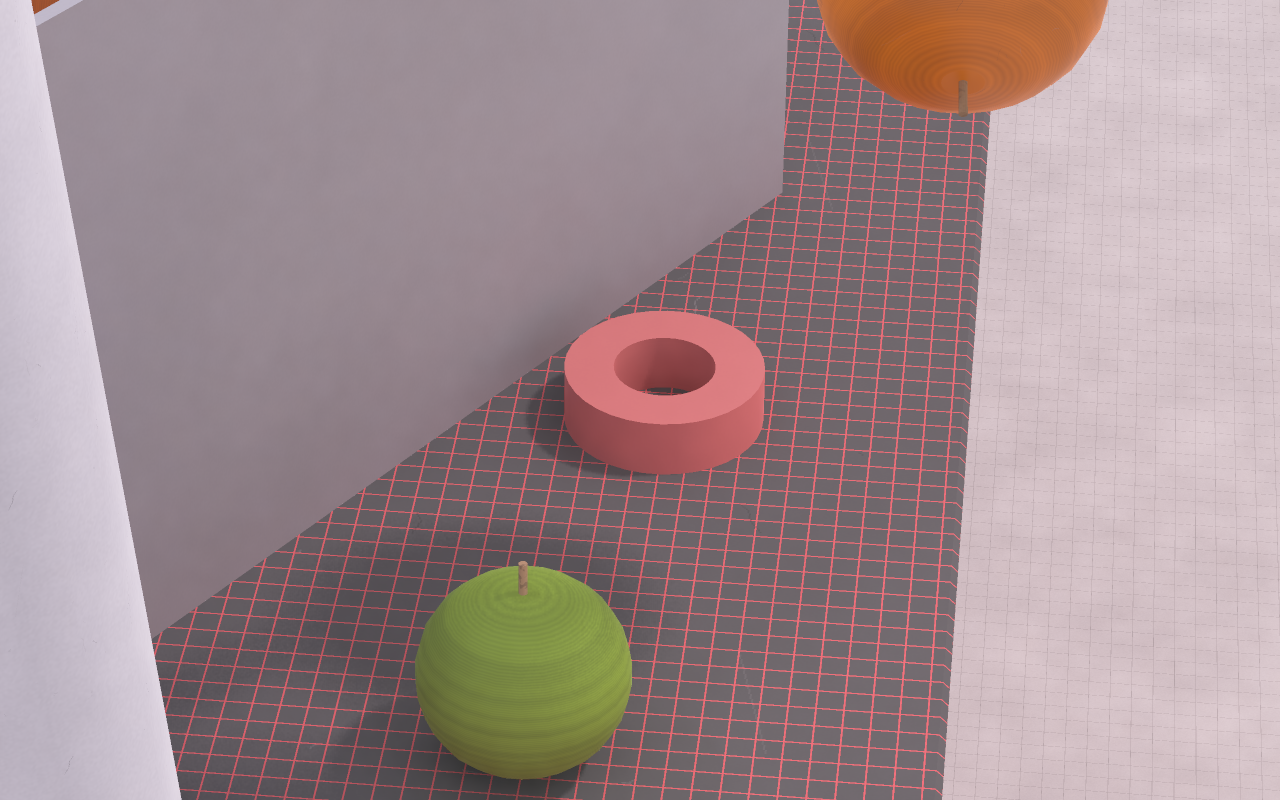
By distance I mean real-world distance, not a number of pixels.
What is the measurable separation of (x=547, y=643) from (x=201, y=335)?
140 millimetres

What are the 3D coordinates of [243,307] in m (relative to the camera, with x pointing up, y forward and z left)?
(0.027, 1.286, 0.115)

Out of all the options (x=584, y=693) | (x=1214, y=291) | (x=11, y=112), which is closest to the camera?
(x=11, y=112)

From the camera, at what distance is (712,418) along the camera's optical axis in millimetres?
1372

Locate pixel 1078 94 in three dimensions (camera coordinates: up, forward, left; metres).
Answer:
(0.197, 2.863, -0.282)

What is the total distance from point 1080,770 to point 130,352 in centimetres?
113.7

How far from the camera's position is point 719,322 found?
1.42m

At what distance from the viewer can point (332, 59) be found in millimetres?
1277

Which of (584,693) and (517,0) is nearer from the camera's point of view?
(584,693)

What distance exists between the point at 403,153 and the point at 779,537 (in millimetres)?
164

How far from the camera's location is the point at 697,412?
1374mm

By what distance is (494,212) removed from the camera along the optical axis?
4.511 feet

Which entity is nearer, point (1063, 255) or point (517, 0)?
point (517, 0)

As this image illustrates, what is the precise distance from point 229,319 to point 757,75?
0.26 meters

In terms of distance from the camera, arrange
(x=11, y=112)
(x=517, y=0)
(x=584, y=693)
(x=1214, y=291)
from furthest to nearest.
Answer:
(x=1214, y=291) > (x=517, y=0) > (x=584, y=693) > (x=11, y=112)

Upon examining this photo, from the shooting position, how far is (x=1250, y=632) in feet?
7.88

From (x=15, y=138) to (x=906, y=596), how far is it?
72.7 cm

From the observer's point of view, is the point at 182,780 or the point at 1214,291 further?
the point at 1214,291

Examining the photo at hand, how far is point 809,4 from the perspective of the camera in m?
1.62

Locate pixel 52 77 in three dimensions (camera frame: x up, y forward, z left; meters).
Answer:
(0.085, 1.178, 0.156)

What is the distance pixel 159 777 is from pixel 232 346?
0.56m

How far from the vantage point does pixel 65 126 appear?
119.0 centimetres

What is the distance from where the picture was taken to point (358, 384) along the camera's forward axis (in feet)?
4.42
